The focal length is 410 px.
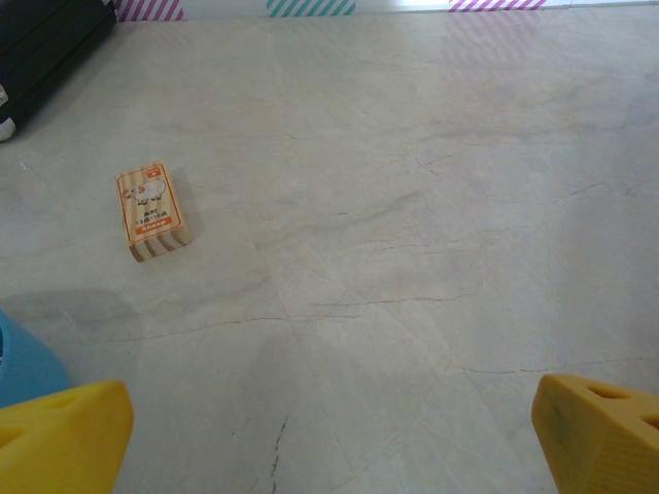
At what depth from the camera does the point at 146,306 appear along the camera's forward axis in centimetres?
19.2

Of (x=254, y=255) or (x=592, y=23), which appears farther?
(x=592, y=23)

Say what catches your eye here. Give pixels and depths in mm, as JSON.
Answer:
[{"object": "small orange box", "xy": [152, 213], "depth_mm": 212}]

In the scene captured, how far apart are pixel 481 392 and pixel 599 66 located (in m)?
0.289

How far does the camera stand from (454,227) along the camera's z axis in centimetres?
21.2

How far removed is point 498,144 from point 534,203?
53 millimetres

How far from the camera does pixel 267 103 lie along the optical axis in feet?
0.983

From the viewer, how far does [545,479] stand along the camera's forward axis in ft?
0.453

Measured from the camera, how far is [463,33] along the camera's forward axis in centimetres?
35.6

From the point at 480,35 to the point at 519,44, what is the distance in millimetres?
35

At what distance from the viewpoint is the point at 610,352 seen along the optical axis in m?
0.165

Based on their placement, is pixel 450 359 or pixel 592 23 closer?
pixel 450 359

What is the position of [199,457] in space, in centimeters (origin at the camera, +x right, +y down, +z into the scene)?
(-4.6, 7.7, 14.9)

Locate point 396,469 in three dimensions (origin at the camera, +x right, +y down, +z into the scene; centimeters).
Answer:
(2.6, 7.9, 14.2)

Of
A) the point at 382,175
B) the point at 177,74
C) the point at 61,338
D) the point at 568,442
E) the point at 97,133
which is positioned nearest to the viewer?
the point at 568,442

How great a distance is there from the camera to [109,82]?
13.16 inches

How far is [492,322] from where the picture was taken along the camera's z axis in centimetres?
17.7

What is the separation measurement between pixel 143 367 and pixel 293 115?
7.63 inches
